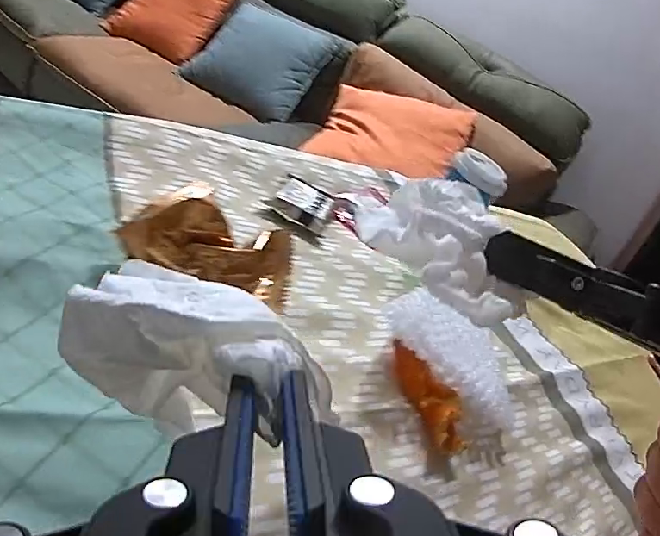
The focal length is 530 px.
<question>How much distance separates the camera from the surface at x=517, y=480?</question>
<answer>0.272 m or so.</answer>
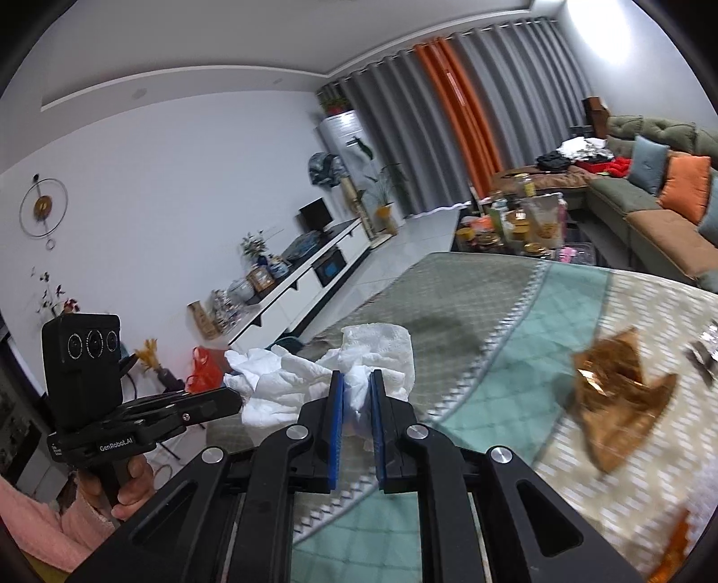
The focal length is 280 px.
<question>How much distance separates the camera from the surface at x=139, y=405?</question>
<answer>0.165 m or so.</answer>
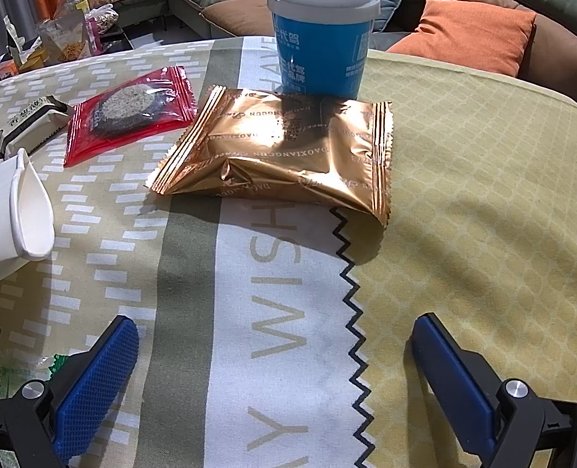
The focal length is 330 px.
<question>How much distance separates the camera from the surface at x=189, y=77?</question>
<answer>0.194 m or so.</answer>
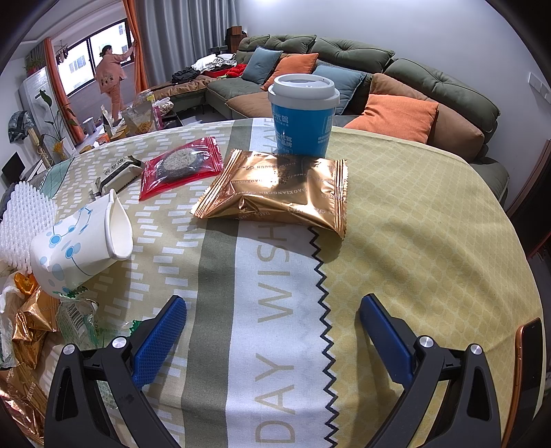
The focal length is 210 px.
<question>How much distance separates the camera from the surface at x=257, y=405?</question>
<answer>0.076 m or so.</answer>
